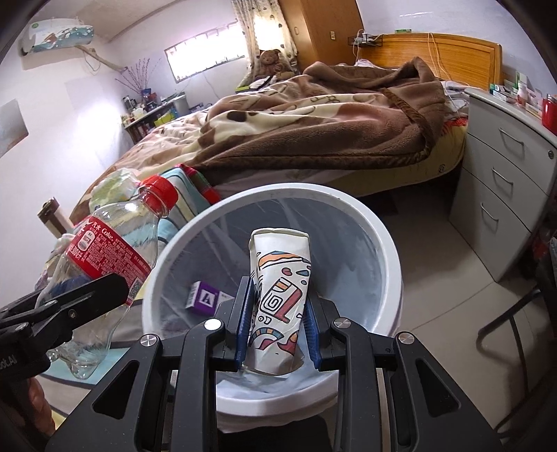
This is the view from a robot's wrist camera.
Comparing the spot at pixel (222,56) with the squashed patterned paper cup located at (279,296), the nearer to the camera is the squashed patterned paper cup located at (279,296).
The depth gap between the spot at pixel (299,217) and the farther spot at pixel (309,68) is 57.3 cm.
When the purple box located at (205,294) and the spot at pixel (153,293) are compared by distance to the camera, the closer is the spot at pixel (153,293).
